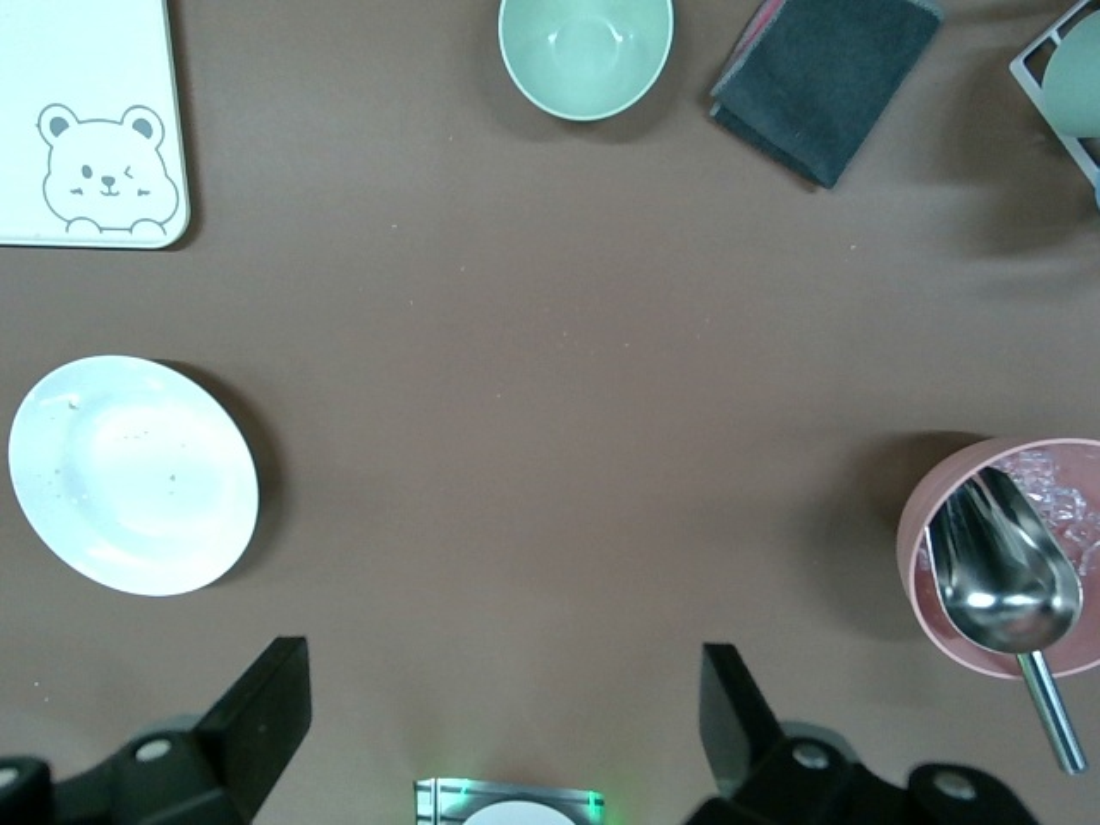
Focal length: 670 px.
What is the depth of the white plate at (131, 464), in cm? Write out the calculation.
Actual size ≈ 22.5 cm
Edges: (40, 382), (227, 569)
Size in pixels = √((227 - 40)² + (569 - 382)²) = 264 px
Depth = focal length × actual size / size in pixels = 670 × 22.5 / 264 = 57.1 cm
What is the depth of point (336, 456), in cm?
60.4
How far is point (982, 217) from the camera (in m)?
0.523
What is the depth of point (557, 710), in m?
0.657
